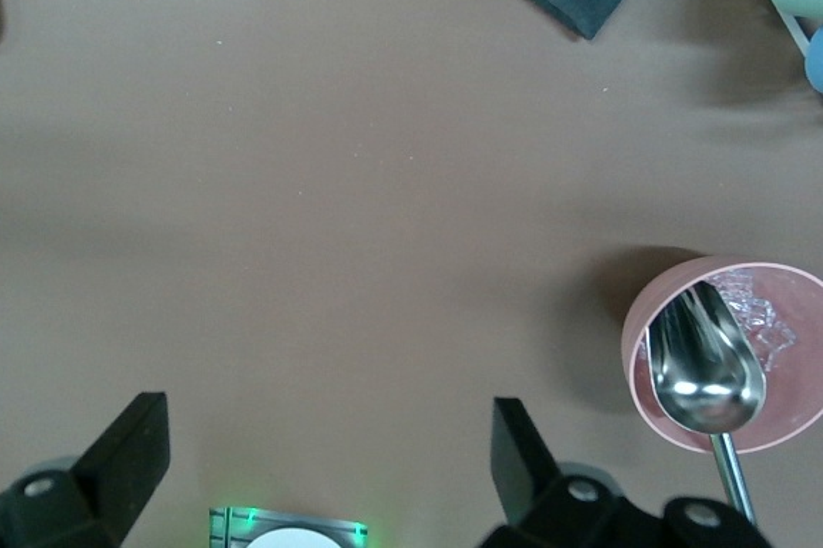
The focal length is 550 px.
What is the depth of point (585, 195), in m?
0.56
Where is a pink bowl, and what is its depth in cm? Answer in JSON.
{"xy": [792, 291], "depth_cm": 51.4}
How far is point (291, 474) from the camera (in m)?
0.66
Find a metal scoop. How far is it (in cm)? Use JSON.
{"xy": [706, 370], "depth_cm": 51.7}
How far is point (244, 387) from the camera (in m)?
0.63
